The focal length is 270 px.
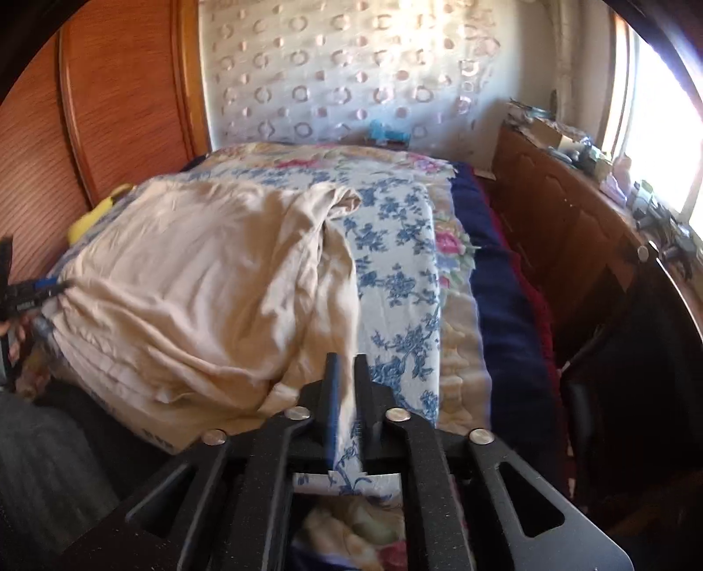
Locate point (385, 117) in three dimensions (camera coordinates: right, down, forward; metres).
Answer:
(0.319, -1.338, 1.754)

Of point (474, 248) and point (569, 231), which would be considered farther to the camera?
point (569, 231)

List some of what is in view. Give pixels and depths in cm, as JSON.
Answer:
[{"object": "shirt", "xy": [207, 272], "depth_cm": 27.3}, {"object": "wooden cabinet", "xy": [571, 229], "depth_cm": 90.2}, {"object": "dark blue blanket", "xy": [497, 281], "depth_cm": 65.9}]

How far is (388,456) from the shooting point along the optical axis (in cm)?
6.6

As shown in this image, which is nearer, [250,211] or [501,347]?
[250,211]

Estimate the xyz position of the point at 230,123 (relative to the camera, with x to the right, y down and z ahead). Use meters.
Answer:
(-0.996, -1.475, 1.899)

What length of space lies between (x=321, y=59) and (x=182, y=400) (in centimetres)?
222.2

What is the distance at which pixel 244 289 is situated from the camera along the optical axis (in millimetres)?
252

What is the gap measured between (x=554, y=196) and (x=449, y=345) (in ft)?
3.882

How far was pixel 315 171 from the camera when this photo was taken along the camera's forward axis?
0.470m

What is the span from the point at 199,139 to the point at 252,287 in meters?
2.426

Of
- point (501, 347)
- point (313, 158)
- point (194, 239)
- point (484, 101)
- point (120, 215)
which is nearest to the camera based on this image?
point (194, 239)

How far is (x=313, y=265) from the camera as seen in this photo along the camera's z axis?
254 millimetres

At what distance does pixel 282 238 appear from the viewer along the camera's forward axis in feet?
0.915

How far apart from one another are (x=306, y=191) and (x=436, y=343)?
0.227 meters

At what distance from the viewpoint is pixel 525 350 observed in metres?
0.495

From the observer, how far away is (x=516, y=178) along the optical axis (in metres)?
1.448

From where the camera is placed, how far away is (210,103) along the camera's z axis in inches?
68.90
